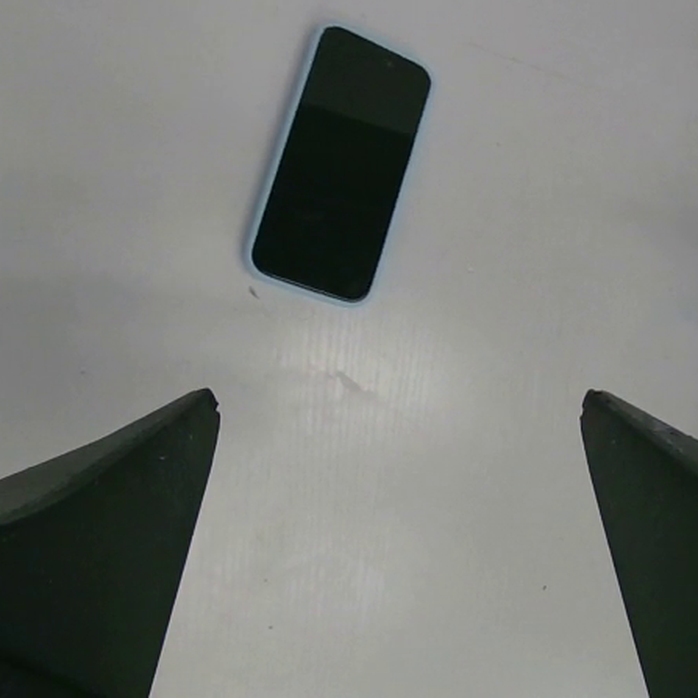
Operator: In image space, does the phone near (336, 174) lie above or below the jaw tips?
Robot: above
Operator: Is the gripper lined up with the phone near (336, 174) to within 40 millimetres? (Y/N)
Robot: N
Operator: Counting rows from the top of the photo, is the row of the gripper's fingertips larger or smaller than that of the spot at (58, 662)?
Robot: smaller
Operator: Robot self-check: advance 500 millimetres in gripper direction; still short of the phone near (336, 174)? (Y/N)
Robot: N
